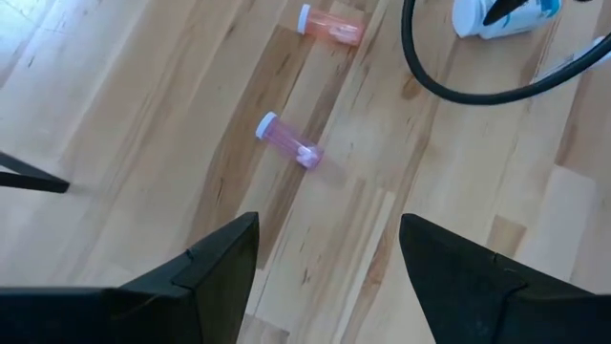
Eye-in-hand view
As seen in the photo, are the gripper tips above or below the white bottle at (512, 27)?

below

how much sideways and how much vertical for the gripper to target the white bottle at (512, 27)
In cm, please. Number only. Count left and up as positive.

-18.8, 8.9

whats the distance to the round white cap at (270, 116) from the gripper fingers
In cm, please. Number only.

19.4

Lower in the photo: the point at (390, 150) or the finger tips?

the finger tips

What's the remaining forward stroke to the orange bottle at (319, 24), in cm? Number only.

25.7

